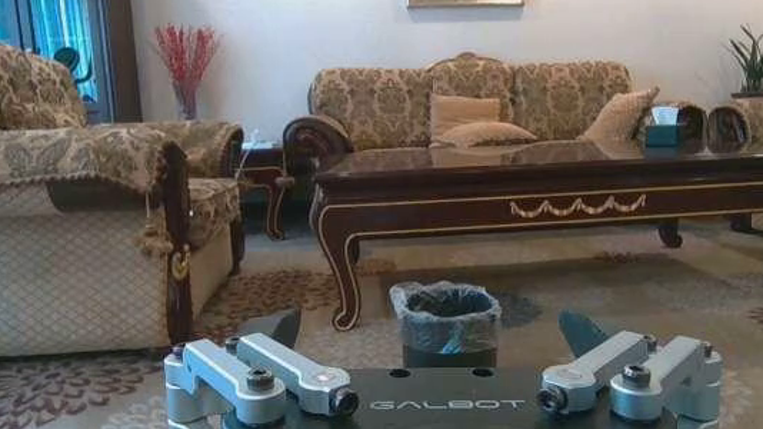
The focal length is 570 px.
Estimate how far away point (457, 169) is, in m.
1.756
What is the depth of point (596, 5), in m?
3.905
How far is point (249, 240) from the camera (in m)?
3.120
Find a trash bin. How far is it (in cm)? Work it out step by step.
Pixel: (462, 322)
Opposite edges: (400, 324), (497, 324)
Size in pixels = 497 − 400 = 97 px
Real size ≈ 21.0 cm
Depth = focal length × real size ÷ size in pixels = 570 × 21.0 ÷ 97 = 123.4 cm
